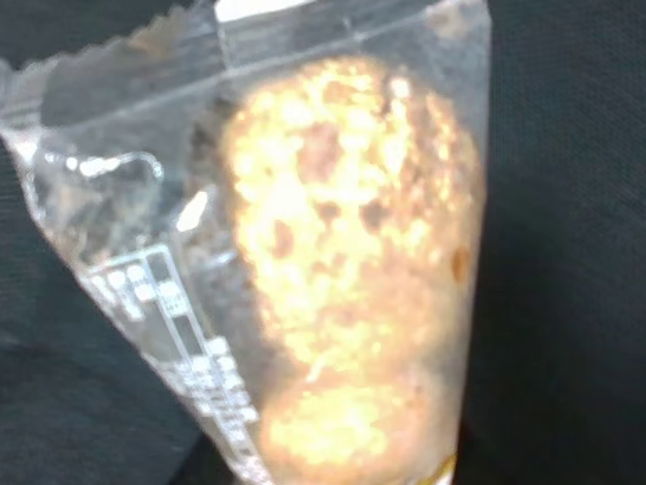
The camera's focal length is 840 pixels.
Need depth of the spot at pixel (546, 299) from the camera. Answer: Close to 25.7 cm.
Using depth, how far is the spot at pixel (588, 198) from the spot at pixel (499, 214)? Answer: approx 2.6 cm
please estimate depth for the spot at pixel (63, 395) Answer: It's about 26.5 cm away.
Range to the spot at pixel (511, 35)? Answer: That's 23.3 cm.
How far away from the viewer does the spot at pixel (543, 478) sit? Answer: Its depth is about 27.2 cm.
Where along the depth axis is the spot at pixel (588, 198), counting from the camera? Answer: 24.7 cm or so.
